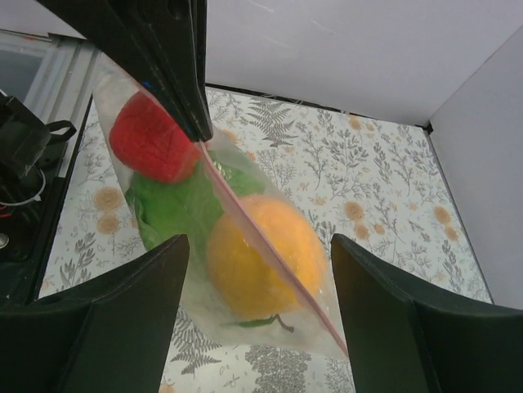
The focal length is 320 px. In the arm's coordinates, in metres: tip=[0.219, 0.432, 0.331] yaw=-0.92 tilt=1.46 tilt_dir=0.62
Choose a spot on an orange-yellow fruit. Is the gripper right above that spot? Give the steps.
Orange-yellow fruit: at (249, 286)
Where the gripper would land: (236, 275)
Offset right in the image ≈ 0.008 m
Offset up in the image ≈ -0.006 m
Image right, in the arm's axes = (cos(yaw), sin(yaw)) = (cos(-0.92), sin(-0.92)) = (0.606, -0.796)
Image up, in the arm's axes = (-sin(yaw), cos(yaw)) = (0.796, 0.606)
Move = offset right · image right + offset up · image up = 0.008 · (0.606, -0.796) + (-0.006) · (0.796, 0.606) = (0.000, -0.010) m
Target = tip + move = (0.219, 0.432) + (0.000, -0.010) = (0.219, 0.422) m
Distance to move = √(0.000² + (-0.010)²) = 0.010 m
Lined up (within 0.02 m)? 0.010 < 0.02, so yes
